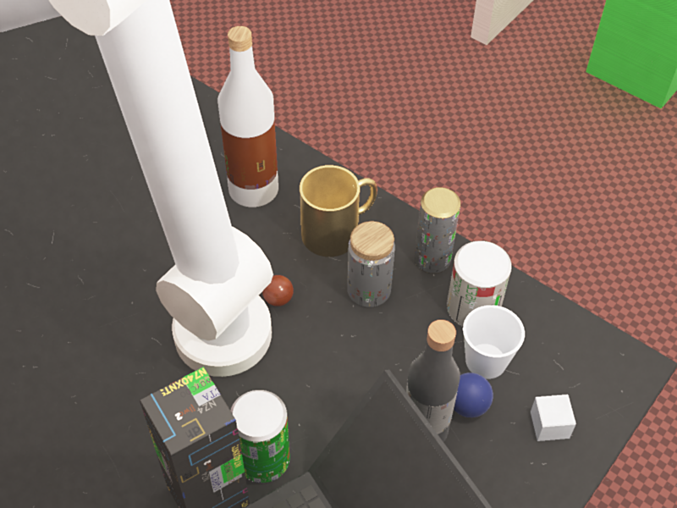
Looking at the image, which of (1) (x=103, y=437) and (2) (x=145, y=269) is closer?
(1) (x=103, y=437)

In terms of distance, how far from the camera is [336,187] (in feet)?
4.605

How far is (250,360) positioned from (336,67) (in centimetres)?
187.8

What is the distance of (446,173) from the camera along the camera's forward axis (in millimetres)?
2750

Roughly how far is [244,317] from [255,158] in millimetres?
247

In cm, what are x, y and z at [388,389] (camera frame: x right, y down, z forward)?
(5.6, 15.3, 110.4)

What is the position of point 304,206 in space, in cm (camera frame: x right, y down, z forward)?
(-4.7, -6.6, 134.5)

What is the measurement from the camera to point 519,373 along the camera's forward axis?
1293 millimetres

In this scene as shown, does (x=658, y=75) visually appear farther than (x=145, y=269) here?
Yes

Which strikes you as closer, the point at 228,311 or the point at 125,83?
the point at 125,83

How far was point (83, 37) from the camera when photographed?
1.687 meters

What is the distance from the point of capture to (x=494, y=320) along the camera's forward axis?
50.46 inches

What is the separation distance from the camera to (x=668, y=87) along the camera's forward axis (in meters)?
2.842

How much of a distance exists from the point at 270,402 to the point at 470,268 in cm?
32.2

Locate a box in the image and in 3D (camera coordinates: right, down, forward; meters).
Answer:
(197, 444), at (-0.144, 0.194, 0.994)

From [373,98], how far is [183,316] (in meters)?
1.822

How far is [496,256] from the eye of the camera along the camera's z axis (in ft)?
4.174

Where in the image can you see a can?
(477, 278)

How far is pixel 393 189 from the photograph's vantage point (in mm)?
2712
